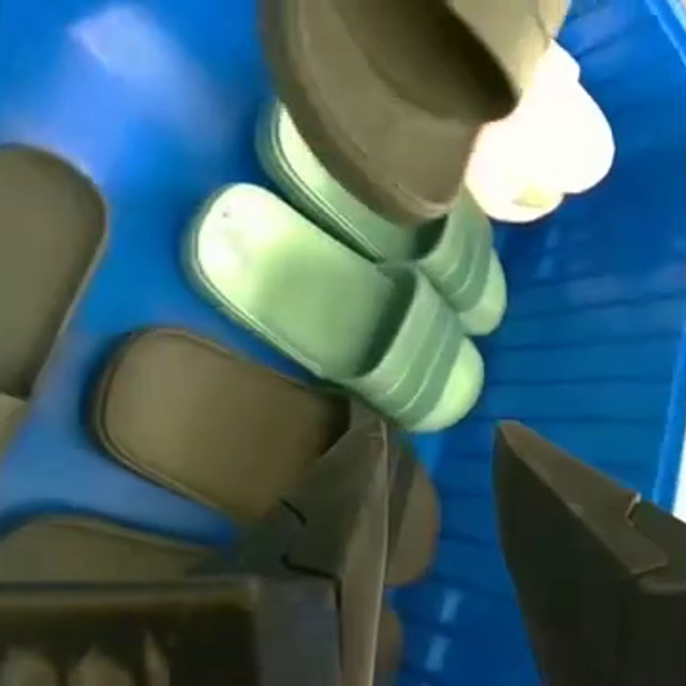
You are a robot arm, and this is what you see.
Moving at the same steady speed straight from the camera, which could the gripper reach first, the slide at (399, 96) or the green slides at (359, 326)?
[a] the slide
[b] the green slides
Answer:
[a] the slide
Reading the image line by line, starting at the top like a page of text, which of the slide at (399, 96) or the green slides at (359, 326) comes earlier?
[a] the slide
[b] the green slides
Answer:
[a] the slide
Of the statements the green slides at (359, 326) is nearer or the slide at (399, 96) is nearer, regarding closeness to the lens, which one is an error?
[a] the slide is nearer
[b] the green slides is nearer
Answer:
[b] the green slides is nearer
